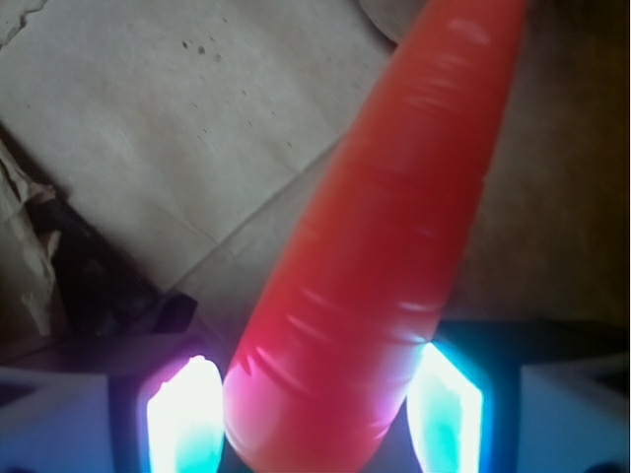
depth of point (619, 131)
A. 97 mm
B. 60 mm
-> A
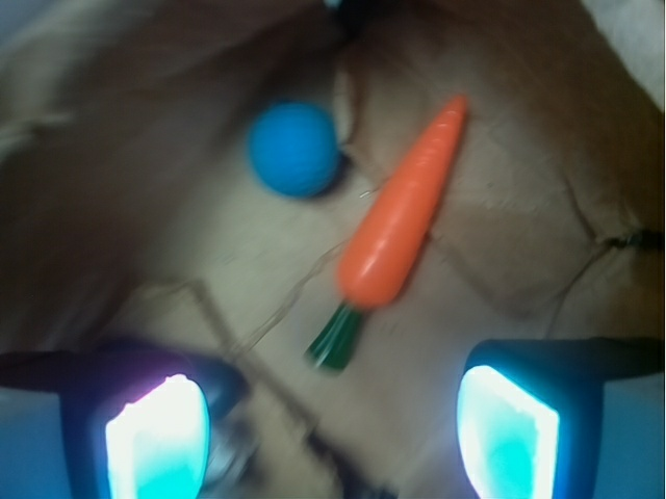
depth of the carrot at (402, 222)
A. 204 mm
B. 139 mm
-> B
